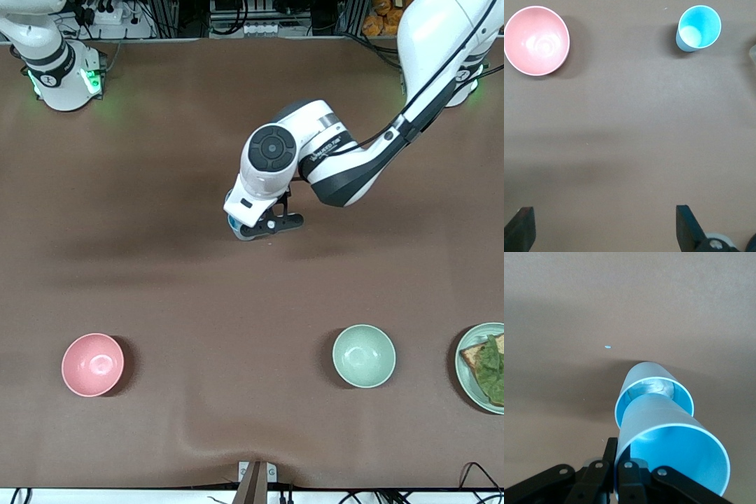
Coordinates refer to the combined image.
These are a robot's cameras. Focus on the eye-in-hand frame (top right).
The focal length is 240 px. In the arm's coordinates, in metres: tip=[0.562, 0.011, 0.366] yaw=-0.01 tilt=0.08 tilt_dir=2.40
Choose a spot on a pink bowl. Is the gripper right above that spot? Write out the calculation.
Pink bowl: pixel (537, 39)
Where the gripper would land: (625, 137)
Error right in the picture ≈ -0.184 m
Error up in the picture ≈ 0.213 m
Picture right, in the arm's axes = (cos(yaw), sin(yaw)) = (cos(-0.01), sin(-0.01)) = (1.000, -0.010)
Picture up, in the arm's axes = (-sin(yaw), cos(yaw)) = (0.010, 1.000)
Move = error right * picture right + error up * picture up = -0.184 * (1.000, -0.010) + 0.213 * (0.010, 1.000) = (-0.182, 0.215) m
Goal = tip + move = (0.562, 0.011) + (-0.182, 0.215) = (0.380, 0.226) m
Distance to move = sqrt((-0.182)^2 + 0.215^2) = 0.282 m
Lined up (within 0.02 m)? 0.282 >= 0.02, so no
